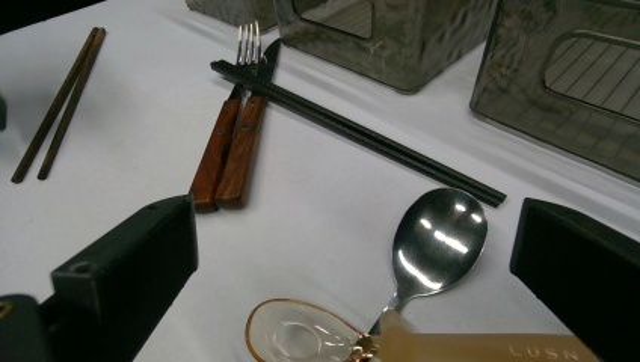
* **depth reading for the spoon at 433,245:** 14.2 cm
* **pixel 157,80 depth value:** 29.3 cm
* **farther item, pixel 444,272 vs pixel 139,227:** pixel 444,272
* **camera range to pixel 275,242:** 16.5 cm
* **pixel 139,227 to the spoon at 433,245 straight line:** 11.6 cm
